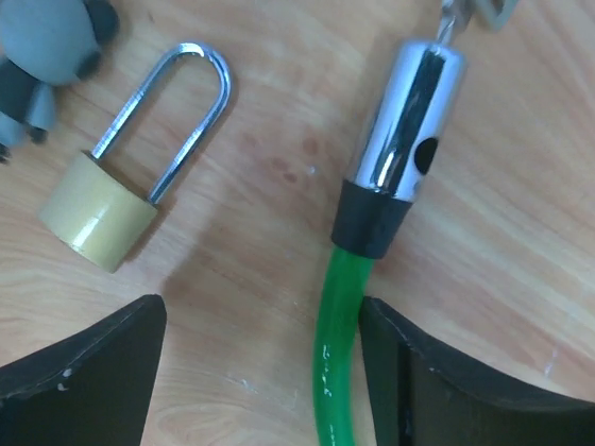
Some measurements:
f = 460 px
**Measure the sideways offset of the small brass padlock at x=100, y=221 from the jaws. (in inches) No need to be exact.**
Left 2 inches.

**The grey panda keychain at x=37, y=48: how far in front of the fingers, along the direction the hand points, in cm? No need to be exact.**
4 centimetres.

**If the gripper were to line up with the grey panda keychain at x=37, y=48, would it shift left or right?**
Left.

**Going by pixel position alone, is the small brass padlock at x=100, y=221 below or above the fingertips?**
Above.

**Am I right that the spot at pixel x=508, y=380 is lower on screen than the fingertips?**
Yes.

